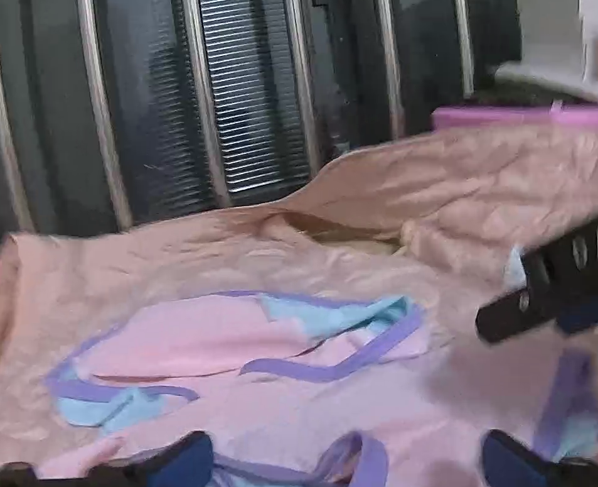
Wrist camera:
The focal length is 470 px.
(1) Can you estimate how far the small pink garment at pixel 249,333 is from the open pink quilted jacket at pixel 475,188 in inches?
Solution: Around 11.0 in
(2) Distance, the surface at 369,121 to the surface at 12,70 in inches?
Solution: Around 22.0 in
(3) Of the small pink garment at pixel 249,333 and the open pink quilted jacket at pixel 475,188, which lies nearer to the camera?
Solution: The small pink garment
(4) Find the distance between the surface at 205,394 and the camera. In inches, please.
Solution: Around 10.9 in
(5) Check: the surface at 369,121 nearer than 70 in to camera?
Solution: Yes
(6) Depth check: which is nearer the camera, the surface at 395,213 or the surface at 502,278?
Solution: The surface at 502,278
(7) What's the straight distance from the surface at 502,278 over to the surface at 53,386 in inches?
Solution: Around 14.1 in
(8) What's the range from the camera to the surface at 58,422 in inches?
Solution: Around 10.9 in
